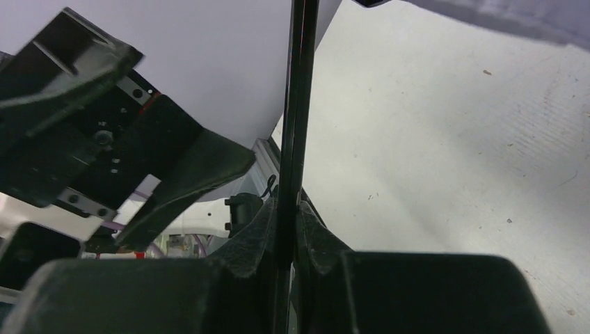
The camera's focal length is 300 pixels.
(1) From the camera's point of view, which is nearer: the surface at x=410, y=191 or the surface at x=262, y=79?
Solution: the surface at x=410, y=191
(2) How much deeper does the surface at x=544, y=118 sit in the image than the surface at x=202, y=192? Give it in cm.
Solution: roughly 14.2 cm
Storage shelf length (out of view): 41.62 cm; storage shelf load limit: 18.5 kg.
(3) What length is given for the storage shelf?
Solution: 41.62 cm
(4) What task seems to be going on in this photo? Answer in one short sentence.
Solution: The task isn't clear, as no object is plainly being gripped or worked on.
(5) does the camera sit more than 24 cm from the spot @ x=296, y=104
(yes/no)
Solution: no
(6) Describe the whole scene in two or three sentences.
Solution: A black mechanical part with angled plates is on the left, and a dark pole runs down near the middle. A pale, scuffed surface with small dark specks fills much of the right side. A wide black part lies along the bottom edge, and a cluttered background shows at the lower left.
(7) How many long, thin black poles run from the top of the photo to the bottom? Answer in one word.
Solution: One
